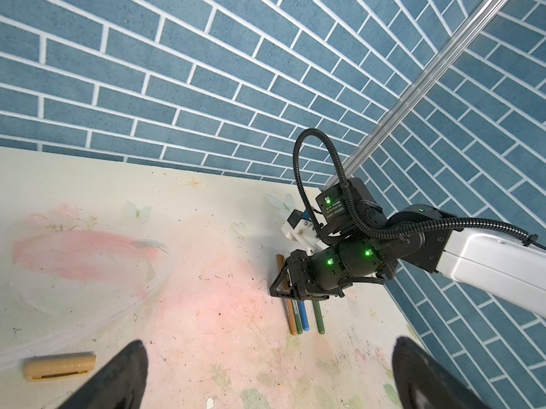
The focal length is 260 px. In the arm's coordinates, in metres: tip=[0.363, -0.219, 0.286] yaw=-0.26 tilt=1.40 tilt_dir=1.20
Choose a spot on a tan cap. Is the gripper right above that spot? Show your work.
Tan cap: pixel (61, 365)
Spot straight below the gripper: below the picture
Error right in the picture ≈ -0.081 m
Error up in the picture ≈ 0.070 m
Picture right, in the arm's axes = (cos(yaw), sin(yaw)) = (cos(-0.26), sin(-0.26)) = (0.966, -0.257)
Picture up, in the arm's axes = (-sin(yaw), cos(yaw)) = (0.257, 0.966)
Move = error right × picture right + error up × picture up = -0.081 × (0.966, -0.257) + 0.070 × (0.257, 0.966) = (-0.060, 0.088) m
Goal = tip + move = (0.363, -0.219) + (-0.060, 0.088) = (0.303, -0.131) m
Distance to move = √((-0.060)² + 0.088²) = 0.107 m
Lined up (within 0.02 m)? 0.107 ≥ 0.02, so no
